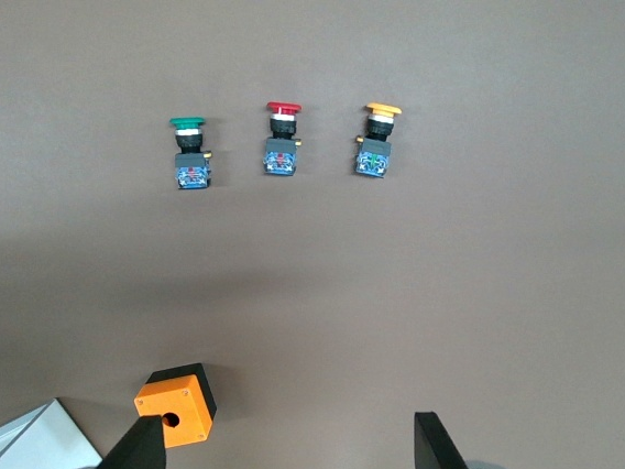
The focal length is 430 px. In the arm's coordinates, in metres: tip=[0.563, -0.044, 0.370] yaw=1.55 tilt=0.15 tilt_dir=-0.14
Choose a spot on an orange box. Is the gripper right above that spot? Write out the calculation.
Orange box: at (178, 405)
Spot straight below the gripper: (310, 234)
Error right in the image ≈ -0.164 m
Error up in the image ≈ -0.198 m
Image right, in the arm's axes = (cos(yaw), sin(yaw)) = (cos(1.55), sin(1.55)) = (0.021, 1.000)
Image up, in the arm's axes = (-sin(yaw), cos(yaw)) = (-1.000, 0.021)
Move = error right * image right + error up * image up = -0.164 * (0.021, 1.000) + (-0.198) * (-1.000, 0.021) = (0.195, -0.168) m
New position = tip + move = (0.563, -0.044) + (0.195, -0.168) = (0.758, -0.212) m
Distance to move = sqrt(0.195^2 + (-0.168)^2) = 0.257 m
Lined up (within 0.02 m)? 0.257 >= 0.02, so no
